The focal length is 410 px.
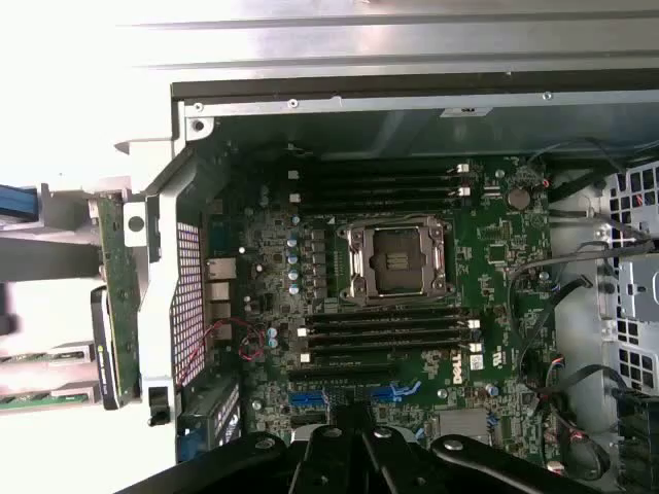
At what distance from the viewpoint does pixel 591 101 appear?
0.23 metres

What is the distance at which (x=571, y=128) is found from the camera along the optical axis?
0.29 meters

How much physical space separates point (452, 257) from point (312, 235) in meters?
0.13

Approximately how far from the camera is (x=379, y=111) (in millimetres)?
249

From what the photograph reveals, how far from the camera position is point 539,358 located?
0.36 m

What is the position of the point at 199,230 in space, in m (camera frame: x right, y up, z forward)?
(-0.103, 0.017, 0.323)

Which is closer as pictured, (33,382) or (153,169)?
(153,169)

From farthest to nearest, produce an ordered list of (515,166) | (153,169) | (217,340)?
(515,166) > (217,340) > (153,169)

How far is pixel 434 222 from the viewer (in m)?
0.36

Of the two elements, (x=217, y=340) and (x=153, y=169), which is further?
(x=217, y=340)

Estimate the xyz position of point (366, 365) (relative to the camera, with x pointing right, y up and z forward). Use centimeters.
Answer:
(3.3, -10.2, 36.1)

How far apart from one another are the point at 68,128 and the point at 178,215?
240 mm

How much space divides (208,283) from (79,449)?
8.19 inches

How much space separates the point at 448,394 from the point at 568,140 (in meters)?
0.24

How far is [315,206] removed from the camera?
36.2 centimetres

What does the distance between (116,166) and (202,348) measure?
0.647ft

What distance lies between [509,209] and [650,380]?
183mm

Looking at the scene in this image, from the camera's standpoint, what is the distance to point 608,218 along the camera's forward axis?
36.9 cm

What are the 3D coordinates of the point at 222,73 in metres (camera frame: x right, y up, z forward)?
(-0.101, 0.170, 0.385)

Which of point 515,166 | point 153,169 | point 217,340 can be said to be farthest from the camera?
point 515,166

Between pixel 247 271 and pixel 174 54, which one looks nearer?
pixel 247 271

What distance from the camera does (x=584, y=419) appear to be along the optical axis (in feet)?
1.24

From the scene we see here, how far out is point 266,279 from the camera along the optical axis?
0.36 m
